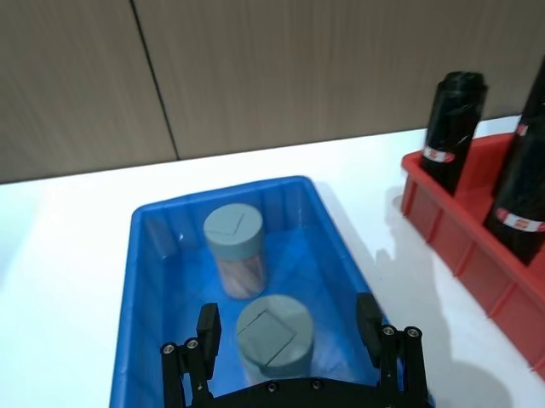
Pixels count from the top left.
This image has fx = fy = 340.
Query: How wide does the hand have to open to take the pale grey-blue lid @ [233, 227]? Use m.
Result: That'd be about 0.047 metres.
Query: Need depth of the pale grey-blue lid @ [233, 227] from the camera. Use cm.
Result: Maybe 27.6 centimetres.
